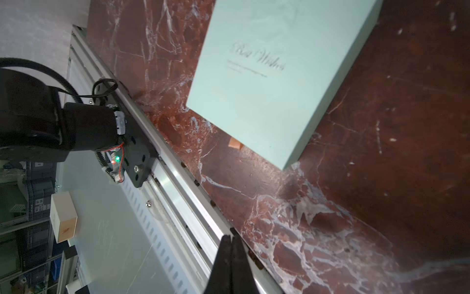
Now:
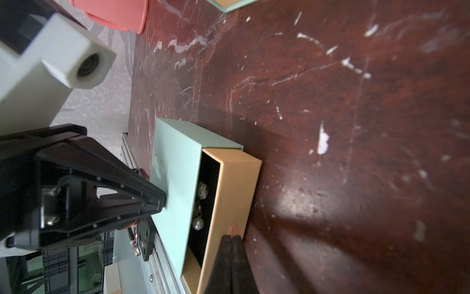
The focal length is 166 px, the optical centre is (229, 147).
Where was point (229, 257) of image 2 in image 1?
on the gripper
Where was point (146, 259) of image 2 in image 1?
[139, 185]
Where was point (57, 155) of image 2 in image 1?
moved
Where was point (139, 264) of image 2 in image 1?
[120, 191]
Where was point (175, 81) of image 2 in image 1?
out of view
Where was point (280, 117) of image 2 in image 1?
[451, 26]
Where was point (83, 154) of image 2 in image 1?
moved
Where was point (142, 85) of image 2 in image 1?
out of view
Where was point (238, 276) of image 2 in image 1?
on the gripper
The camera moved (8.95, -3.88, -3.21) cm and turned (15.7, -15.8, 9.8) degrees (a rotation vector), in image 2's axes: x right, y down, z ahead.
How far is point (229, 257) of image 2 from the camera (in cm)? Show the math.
Match in image 1: it moves with the camera, so can't triangulate
Depth ≈ 7.5 cm
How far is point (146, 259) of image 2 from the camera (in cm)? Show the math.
Match in image 1: (139, 185)
Lens distortion: small, but non-square pixels can throw off triangulation
Depth ≈ 27.7 cm
